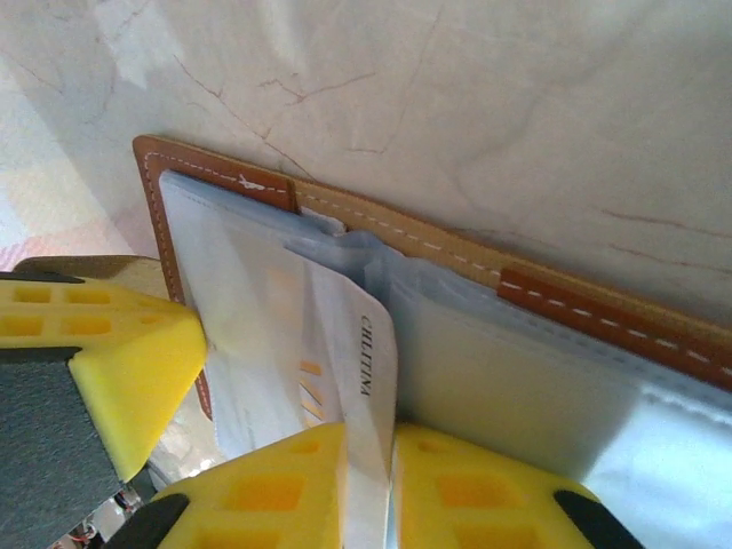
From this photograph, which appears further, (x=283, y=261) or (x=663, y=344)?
(x=283, y=261)

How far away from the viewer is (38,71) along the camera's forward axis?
0.480 ft

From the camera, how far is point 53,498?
0.094 m

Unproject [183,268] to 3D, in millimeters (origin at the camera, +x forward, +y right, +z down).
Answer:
(119, -47, -2)

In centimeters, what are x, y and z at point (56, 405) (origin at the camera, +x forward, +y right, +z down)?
(9.0, -6.1, 2.6)

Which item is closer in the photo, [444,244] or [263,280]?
[444,244]

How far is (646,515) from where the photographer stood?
0.062 metres

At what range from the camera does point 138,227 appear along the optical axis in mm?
146

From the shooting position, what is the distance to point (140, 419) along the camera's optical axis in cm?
10.3

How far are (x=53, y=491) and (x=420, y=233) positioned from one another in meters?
0.094

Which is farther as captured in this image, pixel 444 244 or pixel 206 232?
pixel 206 232

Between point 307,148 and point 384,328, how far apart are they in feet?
0.120

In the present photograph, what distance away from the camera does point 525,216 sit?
62 millimetres

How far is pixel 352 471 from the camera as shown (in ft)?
0.316

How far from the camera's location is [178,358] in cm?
11.5

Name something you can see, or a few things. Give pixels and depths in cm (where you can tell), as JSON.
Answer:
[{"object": "white credit card", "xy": [357, 383], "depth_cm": 8.2}, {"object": "clear sleeves", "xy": [515, 366]}]

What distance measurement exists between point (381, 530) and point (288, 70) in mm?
96

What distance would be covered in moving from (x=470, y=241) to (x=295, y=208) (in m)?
0.035
